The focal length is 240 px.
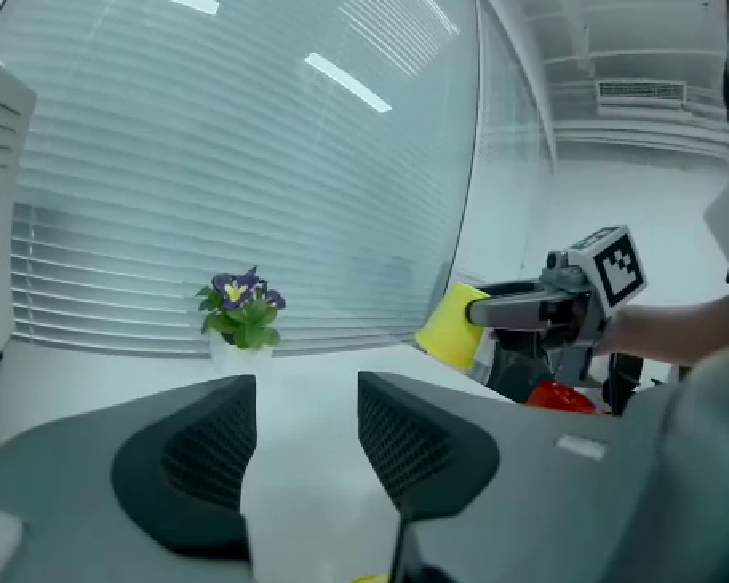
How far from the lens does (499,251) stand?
3.683 feet

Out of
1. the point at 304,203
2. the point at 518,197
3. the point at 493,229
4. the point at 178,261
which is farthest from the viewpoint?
the point at 518,197

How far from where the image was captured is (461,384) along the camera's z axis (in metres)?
0.50

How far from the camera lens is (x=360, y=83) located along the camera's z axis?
1.197ft

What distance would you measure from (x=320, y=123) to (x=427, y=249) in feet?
1.43

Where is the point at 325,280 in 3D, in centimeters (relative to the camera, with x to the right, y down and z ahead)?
(-7.3, -2.0, 44.8)

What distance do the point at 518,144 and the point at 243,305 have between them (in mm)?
1551

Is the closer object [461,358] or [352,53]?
[461,358]

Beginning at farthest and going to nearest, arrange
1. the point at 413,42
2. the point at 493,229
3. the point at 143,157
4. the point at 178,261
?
the point at 493,229
the point at 413,42
the point at 178,261
the point at 143,157

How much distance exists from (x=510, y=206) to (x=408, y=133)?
904mm

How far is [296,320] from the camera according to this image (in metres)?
0.43

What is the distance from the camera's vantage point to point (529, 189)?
138.4 cm

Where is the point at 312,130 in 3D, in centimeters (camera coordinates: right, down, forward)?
(-7.6, -26.5, 33.5)

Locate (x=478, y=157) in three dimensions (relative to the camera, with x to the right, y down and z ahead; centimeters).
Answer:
(38.8, -41.8, 69.9)

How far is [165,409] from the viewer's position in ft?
0.18

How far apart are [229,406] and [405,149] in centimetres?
57.3

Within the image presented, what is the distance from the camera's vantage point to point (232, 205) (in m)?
0.29

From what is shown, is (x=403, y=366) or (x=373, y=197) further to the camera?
(x=403, y=366)

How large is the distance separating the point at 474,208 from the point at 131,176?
33.39 inches

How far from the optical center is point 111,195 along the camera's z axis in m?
0.17

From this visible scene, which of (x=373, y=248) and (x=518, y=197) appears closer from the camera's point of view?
(x=373, y=248)

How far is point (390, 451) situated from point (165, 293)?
1.092ft

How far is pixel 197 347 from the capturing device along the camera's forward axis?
30.7cm
